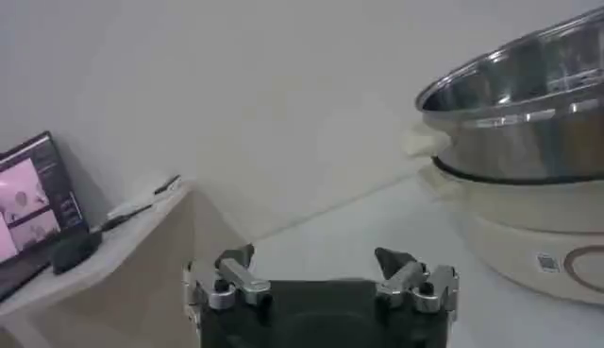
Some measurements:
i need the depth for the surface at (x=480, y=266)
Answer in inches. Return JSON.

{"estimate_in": 16.0}

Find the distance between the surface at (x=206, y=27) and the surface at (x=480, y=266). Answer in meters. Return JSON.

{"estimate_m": 0.646}

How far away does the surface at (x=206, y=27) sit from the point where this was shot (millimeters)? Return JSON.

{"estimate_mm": 638}

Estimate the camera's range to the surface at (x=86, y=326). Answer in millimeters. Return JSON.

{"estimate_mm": 913}

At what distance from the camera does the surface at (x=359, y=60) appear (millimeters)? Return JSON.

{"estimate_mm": 643}

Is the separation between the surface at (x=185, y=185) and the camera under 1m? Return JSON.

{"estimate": true}

